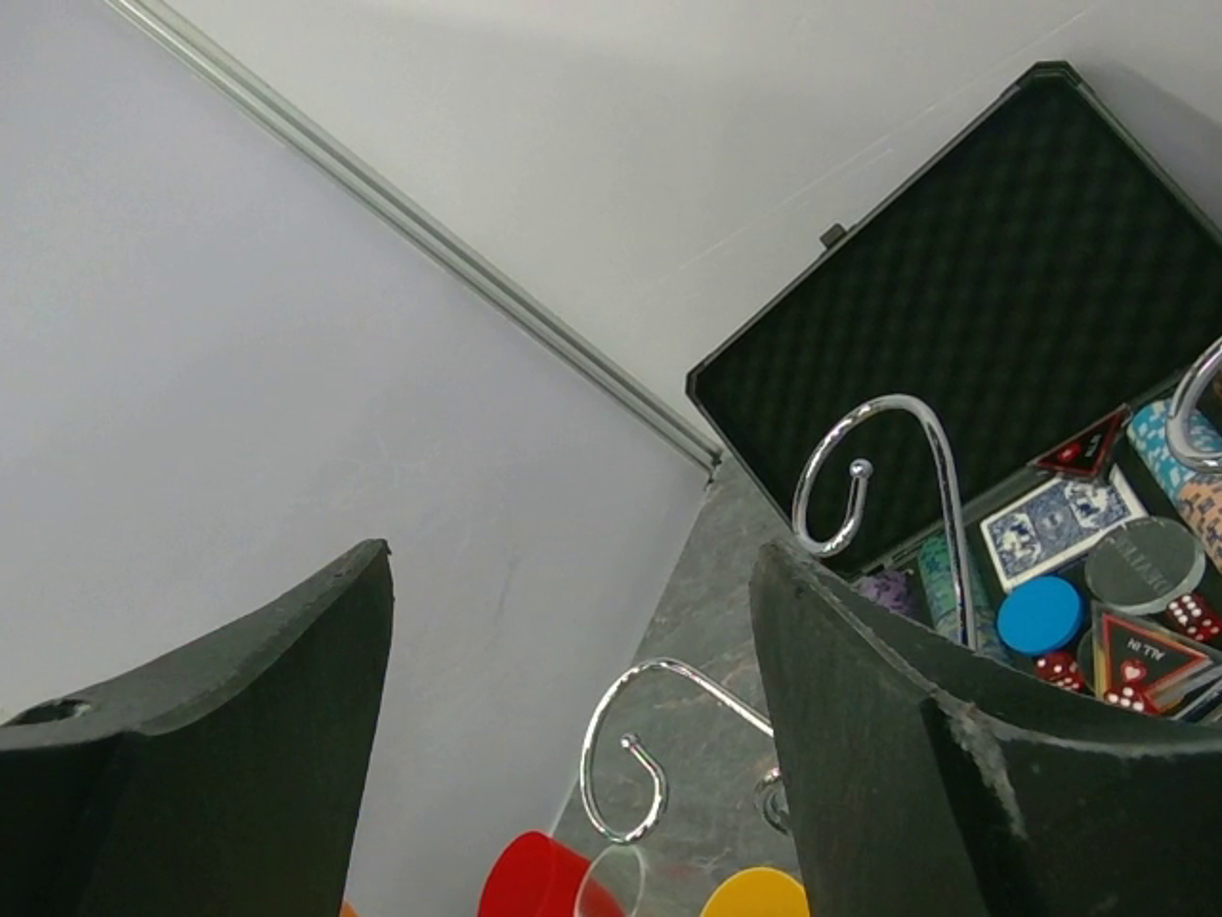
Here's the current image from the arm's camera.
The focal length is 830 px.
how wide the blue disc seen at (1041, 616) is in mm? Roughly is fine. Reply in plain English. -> It measures about 49mm.
